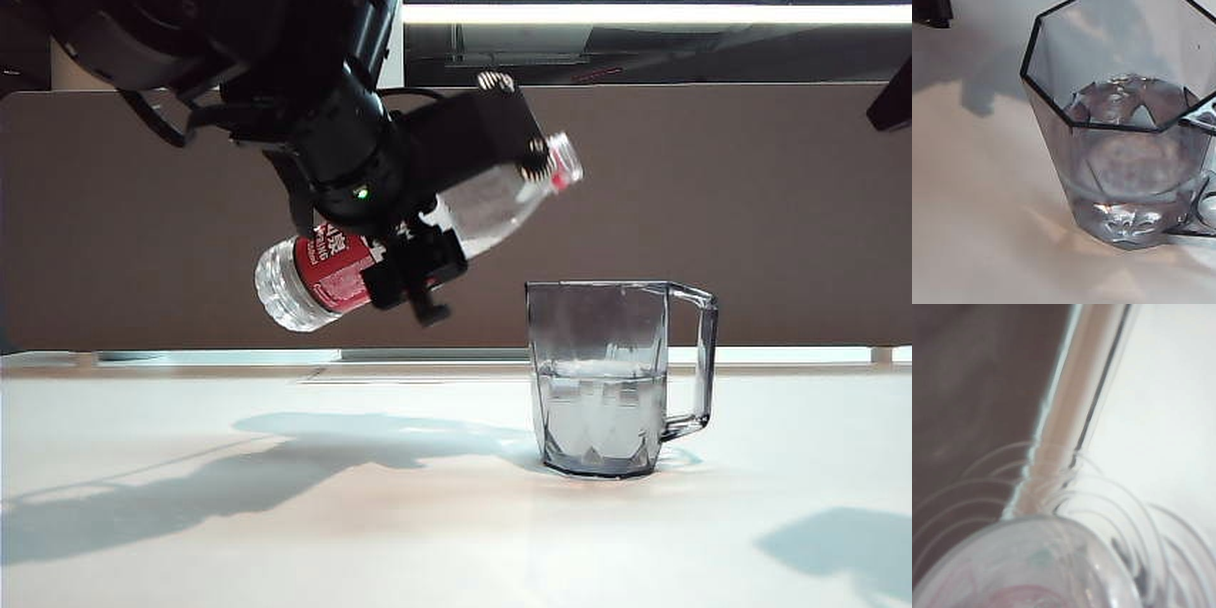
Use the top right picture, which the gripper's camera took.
what is distance of the point at column 936, row 104 to the camera
No need to be exact. ~0.36 meters
Tell me the distance between the camera and the point at column 1073, row 176. No need to be exact. ~0.25 meters
Depth to the point at column 912, row 156, please. No need to be exact. ~0.34 meters
